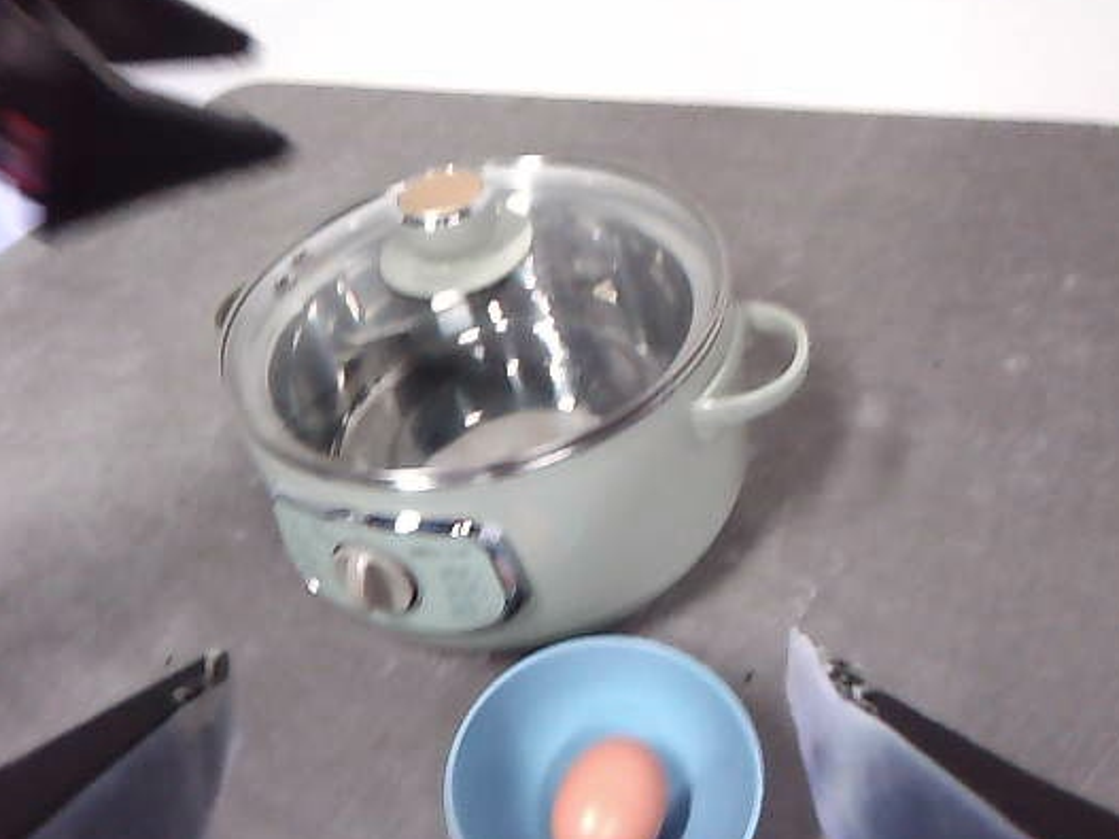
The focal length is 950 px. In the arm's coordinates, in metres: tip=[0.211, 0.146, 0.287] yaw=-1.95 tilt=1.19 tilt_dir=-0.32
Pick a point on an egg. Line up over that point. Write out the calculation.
Egg: pixel (608, 810)
Where the gripper would land: below the image
Offset right in the image: about 0.001 m
Offset up in the image: about 0.104 m
Image right, in the arm's axes = (cos(yaw), sin(yaw)) = (cos(-1.95), sin(-1.95)) = (-0.370, -0.929)
Image up, in the arm's axes = (-sin(yaw), cos(yaw)) = (0.929, -0.370)
Move = offset right * image right + offset up * image up = 0.001 * (-0.370, -0.929) + 0.104 * (0.929, -0.370) = (0.096, -0.039) m
Goal = tip + move = (0.211, 0.146) + (0.096, -0.039) = (0.307, 0.107) m
Distance to move = sqrt(0.096^2 + (-0.039)^2) = 0.104 m
Lined up to begin with (within 0.02 m)? 0.104 >= 0.02, so no
